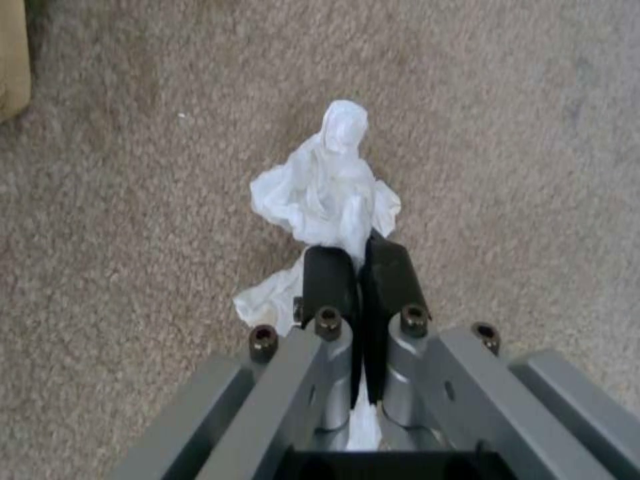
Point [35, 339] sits 0.112 m from the camera.
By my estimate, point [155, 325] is 0.121 m from the camera.
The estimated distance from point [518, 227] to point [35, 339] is 0.201 m.
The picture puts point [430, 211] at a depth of 0.145 m.
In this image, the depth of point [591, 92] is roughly 0.168 m.
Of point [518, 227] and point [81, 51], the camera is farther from point [518, 227].
